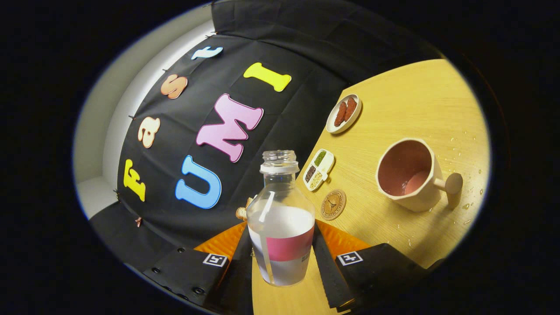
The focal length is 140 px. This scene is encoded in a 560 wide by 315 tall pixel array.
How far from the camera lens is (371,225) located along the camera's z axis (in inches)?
9.25

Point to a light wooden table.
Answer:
(420, 96)

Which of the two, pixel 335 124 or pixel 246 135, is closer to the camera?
pixel 335 124

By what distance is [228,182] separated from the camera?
741mm

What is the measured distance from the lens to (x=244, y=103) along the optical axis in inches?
28.59

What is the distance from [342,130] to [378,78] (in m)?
0.39

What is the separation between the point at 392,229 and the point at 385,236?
0.063 ft

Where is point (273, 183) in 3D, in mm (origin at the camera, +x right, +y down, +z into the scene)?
(-9, 19, 113)

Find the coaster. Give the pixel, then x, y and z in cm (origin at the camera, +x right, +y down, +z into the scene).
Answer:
(333,204), at (14.7, 14.3, 39.8)

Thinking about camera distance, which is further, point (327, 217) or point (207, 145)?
point (207, 145)

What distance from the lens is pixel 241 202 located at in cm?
75.9

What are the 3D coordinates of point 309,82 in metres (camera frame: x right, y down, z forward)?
(0.158, -0.598, 0.782)

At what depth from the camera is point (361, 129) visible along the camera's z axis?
0.46m

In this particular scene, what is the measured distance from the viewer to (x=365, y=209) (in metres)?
0.28

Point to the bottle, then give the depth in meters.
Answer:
[280, 227], 0.098 meters

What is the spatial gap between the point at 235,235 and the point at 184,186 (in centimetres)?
81.2

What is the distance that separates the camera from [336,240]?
0.10 meters

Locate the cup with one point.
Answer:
(411, 175)

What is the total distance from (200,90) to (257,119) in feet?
1.51

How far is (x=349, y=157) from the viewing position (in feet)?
1.50
